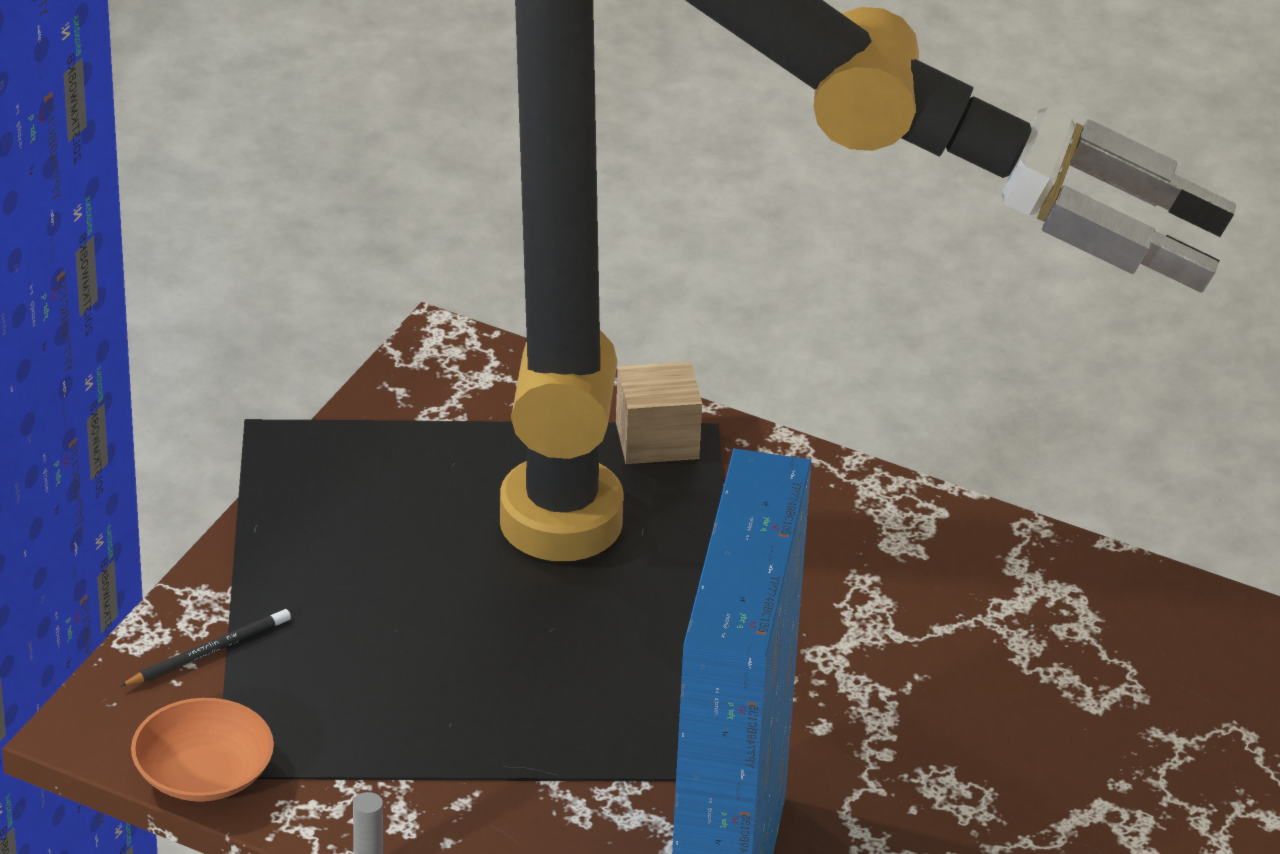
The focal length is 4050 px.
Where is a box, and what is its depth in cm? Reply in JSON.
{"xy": [742, 662], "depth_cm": 250.1}
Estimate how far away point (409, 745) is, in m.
2.865
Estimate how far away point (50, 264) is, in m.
3.315
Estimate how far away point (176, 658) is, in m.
2.915
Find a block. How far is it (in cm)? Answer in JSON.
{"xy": [658, 412], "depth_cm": 308.9}
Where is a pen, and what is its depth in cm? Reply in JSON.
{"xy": [209, 647], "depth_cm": 292.6}
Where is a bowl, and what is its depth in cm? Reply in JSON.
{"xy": [202, 748], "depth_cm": 284.9}
